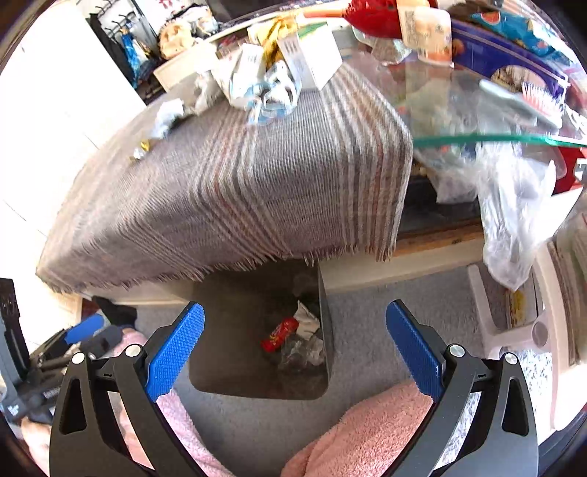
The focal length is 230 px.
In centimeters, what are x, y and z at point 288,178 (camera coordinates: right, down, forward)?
(-0.3, -4.4, 15.6)

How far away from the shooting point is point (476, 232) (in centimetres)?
35.7

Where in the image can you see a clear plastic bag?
(303,351)

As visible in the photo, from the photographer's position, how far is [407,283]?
17.16 inches

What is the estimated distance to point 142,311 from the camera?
0.61 m

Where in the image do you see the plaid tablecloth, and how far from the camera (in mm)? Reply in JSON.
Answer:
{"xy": [235, 184], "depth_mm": 159}

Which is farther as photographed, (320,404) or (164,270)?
(320,404)

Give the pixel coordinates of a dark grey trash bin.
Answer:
(228, 319)

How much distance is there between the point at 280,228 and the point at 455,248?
41.3 cm

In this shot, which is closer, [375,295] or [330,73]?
[330,73]

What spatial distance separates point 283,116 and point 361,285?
14.53 inches

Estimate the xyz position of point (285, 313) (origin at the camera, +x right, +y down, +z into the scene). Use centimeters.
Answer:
(-1.6, 15.4, 47.1)

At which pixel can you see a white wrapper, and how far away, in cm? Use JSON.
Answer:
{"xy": [306, 318], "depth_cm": 44.7}

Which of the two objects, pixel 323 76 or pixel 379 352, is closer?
pixel 323 76

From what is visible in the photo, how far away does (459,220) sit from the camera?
0.905 feet

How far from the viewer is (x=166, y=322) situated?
0.56 metres

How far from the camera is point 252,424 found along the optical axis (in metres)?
0.38

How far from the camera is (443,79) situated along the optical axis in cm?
18.9

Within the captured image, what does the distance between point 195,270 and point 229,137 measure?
0.19 metres

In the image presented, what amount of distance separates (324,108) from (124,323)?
0.82 m

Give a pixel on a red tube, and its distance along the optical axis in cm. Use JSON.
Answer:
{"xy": [280, 333], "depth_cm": 44.8}

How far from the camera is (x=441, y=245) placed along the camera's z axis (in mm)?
406
